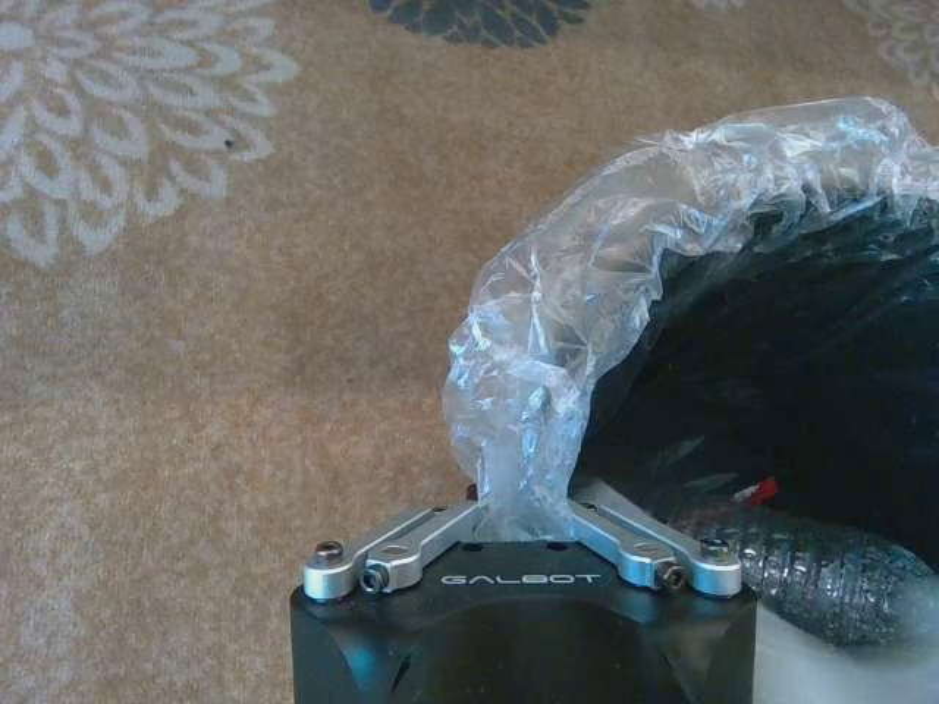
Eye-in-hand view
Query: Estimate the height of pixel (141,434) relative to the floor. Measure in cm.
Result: Approximately 0.0cm.
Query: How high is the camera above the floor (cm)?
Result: Approximately 44.3cm.
